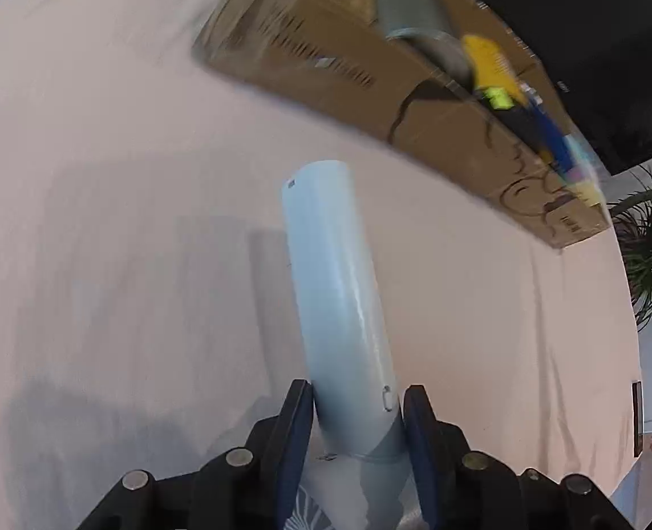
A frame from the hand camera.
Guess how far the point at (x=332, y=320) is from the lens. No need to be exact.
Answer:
approx. 12 centimeters
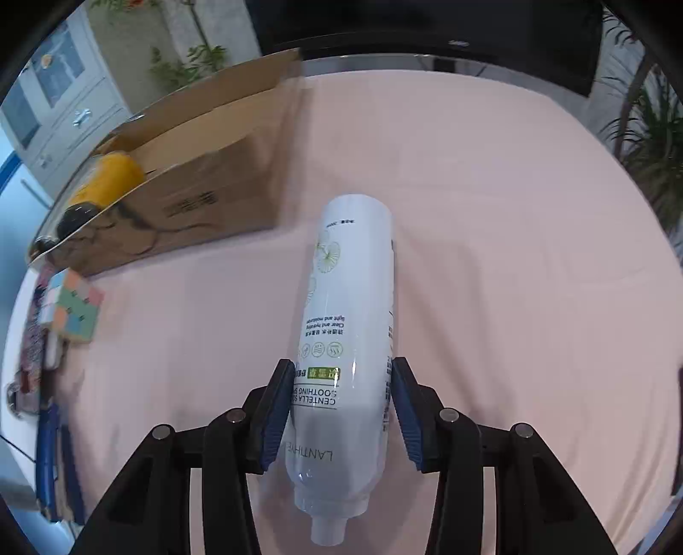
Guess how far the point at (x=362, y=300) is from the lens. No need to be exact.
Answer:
approx. 12 centimeters
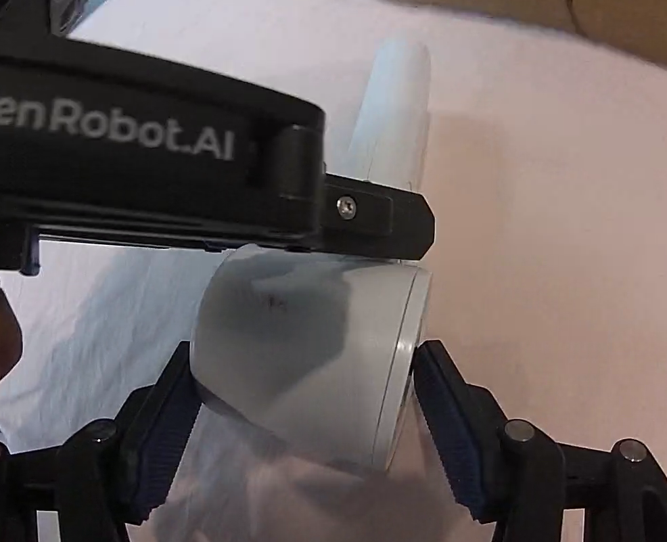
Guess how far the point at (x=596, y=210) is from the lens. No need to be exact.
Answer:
approx. 16 centimeters
